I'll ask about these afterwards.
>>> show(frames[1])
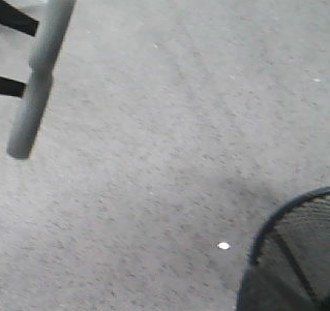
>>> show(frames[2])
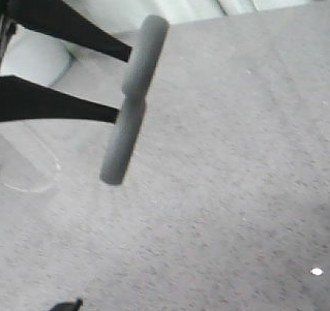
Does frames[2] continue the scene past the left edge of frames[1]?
Yes.
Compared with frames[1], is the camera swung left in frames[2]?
Yes.
